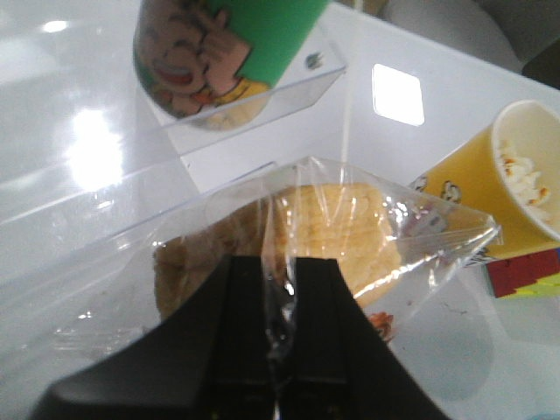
What's the camera's distance to point [516, 358]? Answer: It's about 471 millimeters away.
Point [282, 310] is how far from the camera? Answer: Looks like 95 millimeters.
camera to point [492, 192] distance pls Answer: The camera is 314 millimeters from point [492, 192].
Say whether point [212, 185] sits closer to the lens than point [313, 390] does. Return a boolean. Answer: False
At what distance from the camera does point [241, 144] appear? Answer: 436 millimeters, roughly.
Are the camera and point [538, 360] separated by more than 300 millimeters? Return a boolean. Answer: True
Find the distance between point [538, 360] and point [212, 185]. Answer: Just about 409 millimeters.
